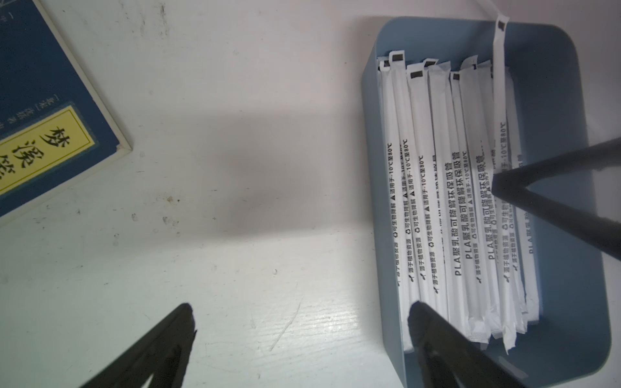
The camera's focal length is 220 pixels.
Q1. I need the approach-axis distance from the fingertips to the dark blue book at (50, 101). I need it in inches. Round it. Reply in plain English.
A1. The fingertips would draw even with the dark blue book at (50, 101) after a forward move of 4 in.

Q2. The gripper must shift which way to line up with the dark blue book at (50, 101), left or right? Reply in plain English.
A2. The side of the gripper that the dark blue book at (50, 101) is on is the left.

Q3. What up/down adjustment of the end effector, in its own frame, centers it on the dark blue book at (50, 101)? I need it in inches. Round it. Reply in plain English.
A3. The gripper's vertical error to the dark blue book at (50, 101), expressed in its own frame, is 3 in up.

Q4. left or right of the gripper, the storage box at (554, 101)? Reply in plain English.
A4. Aligning the TCP with the storage box at (554, 101) requires a shift to the right.

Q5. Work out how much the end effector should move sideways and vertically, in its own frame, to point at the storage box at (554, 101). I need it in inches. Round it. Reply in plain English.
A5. To center the storage box at (554, 101) on the tool axis, the gripper moves 9 in right and 3 in up.

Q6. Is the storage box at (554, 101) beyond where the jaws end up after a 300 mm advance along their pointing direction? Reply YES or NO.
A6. NO

